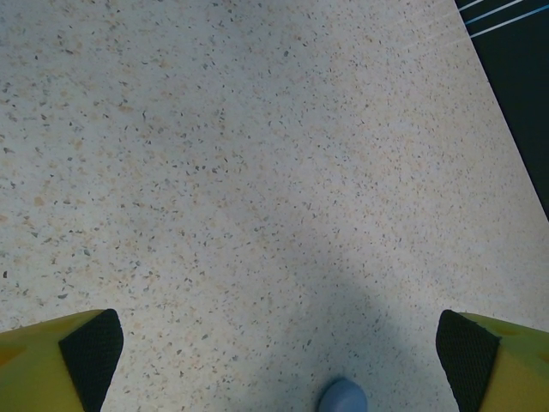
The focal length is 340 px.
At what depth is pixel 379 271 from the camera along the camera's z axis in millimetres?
326

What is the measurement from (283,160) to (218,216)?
0.226 feet

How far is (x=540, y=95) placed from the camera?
41.8cm

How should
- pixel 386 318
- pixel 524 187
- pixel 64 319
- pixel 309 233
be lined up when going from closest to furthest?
pixel 64 319
pixel 309 233
pixel 386 318
pixel 524 187

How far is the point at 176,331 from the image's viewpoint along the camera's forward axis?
217 millimetres

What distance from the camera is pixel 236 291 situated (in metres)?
0.24

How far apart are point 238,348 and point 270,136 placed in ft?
0.52

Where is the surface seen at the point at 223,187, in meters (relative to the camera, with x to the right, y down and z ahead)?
(-0.035, -0.012, 0.232)

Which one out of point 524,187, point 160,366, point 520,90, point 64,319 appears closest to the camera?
point 64,319

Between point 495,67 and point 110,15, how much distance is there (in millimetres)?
446

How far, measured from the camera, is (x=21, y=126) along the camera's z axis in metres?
0.17

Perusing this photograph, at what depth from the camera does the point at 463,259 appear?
1.353 ft

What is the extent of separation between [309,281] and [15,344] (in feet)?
0.74

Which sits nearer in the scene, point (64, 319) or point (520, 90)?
point (64, 319)

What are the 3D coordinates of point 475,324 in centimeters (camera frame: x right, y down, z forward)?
(4.7, 2.8, 7.7)

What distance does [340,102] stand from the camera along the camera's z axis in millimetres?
290

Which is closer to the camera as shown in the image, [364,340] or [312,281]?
[312,281]

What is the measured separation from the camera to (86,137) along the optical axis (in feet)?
0.61

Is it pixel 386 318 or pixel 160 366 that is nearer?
pixel 160 366

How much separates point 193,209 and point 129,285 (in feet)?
0.20

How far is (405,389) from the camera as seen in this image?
35.5 cm

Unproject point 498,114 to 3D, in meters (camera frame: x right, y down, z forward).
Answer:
(0.308, -0.125, 0.454)

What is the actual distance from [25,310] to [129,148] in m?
0.10
